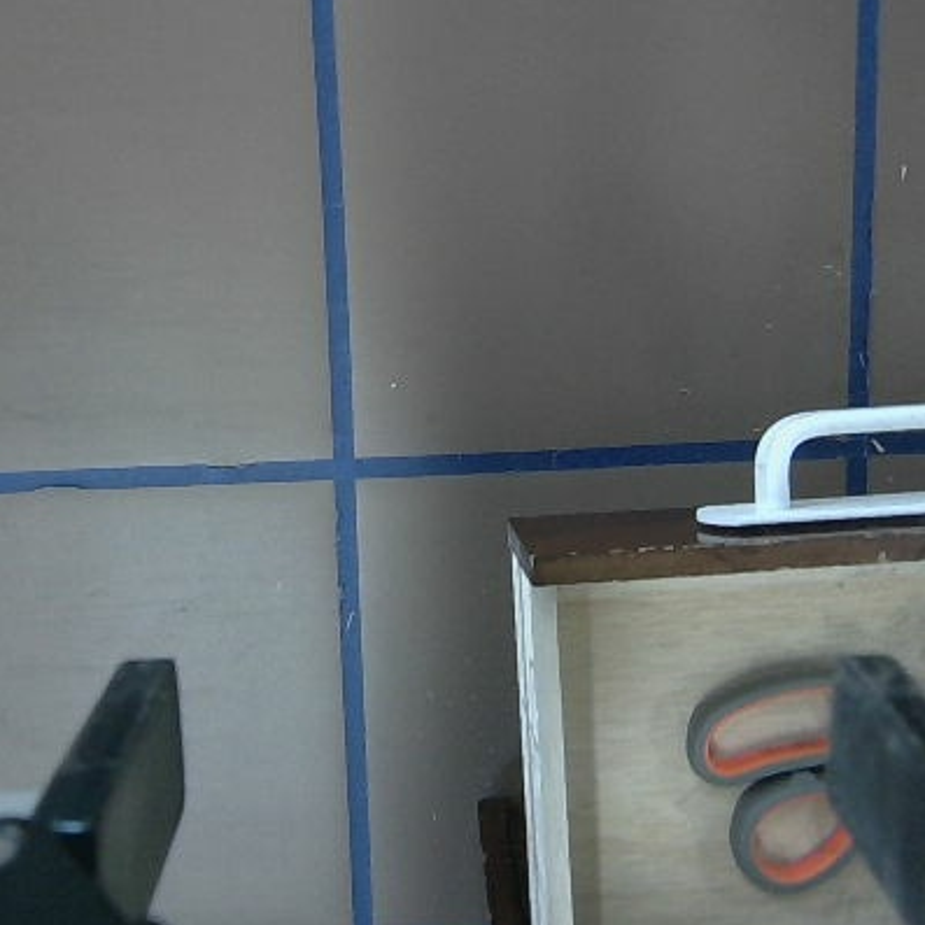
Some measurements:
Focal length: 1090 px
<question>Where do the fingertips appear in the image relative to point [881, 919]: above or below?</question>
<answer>above</answer>
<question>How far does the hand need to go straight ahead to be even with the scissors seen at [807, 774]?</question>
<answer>20.9 centimetres</answer>
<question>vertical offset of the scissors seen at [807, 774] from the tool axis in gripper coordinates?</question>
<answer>13.8 centimetres down</answer>
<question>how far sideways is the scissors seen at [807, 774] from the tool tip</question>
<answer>12.0 centimetres right</answer>
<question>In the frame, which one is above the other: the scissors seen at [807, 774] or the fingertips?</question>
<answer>the fingertips</answer>
